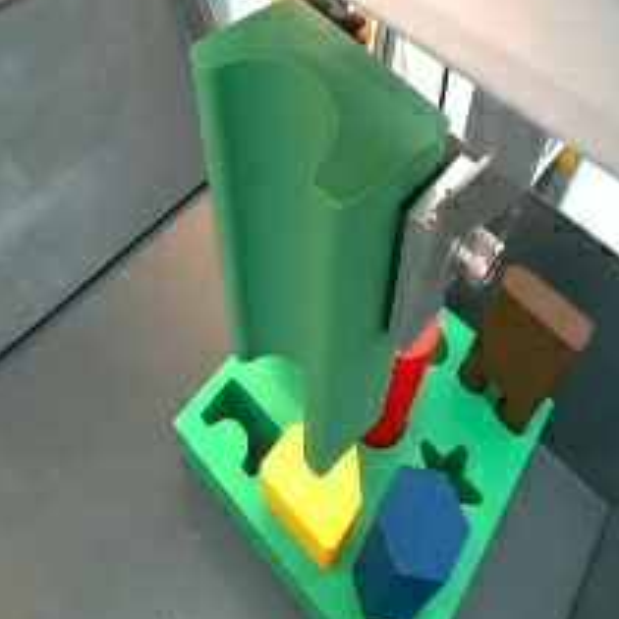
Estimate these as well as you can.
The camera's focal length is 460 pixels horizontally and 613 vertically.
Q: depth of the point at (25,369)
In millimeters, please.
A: ~440 millimeters
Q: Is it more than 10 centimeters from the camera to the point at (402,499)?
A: yes
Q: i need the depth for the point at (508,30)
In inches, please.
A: ~2.7 inches
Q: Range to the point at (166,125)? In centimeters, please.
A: ~53.7 centimeters
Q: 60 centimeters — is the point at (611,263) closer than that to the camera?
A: yes
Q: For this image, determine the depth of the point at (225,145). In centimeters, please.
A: ~13.6 centimeters
